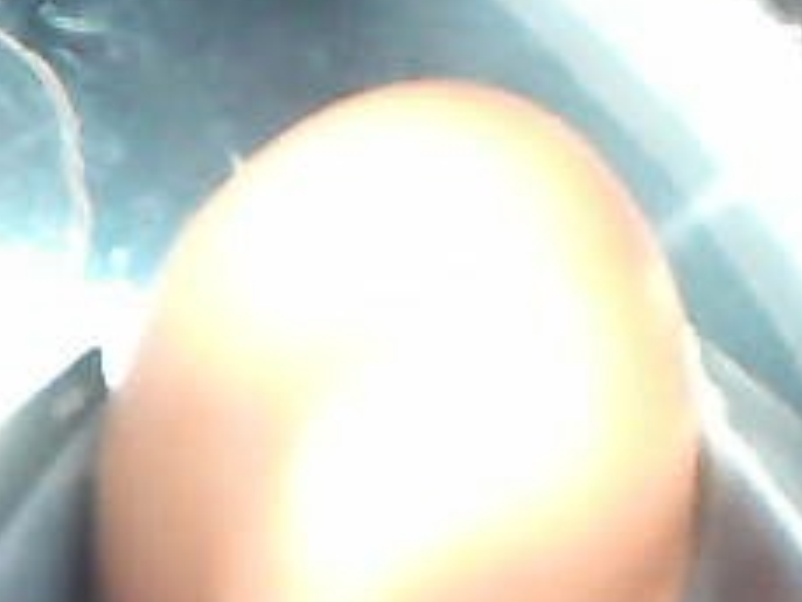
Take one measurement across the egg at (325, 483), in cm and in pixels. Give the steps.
Physical size: about 4.2 cm
Opposite edges: (99, 494), (697, 467)
Apparent size = sqrt((697 - 99)^2 + (494 - 467)^2) = 599 px
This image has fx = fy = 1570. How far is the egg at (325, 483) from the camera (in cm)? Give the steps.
Distance = focal length * physical size / apparent size = 1570 * 4.2 / 599 = 11.0 cm
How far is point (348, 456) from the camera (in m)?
0.101
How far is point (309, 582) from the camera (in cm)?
9.8
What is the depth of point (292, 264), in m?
0.109
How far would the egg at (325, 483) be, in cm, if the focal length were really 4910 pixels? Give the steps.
Distance = focal length * physical size / apparent size = 4910 * 4.2 / 599 = 34.4 cm
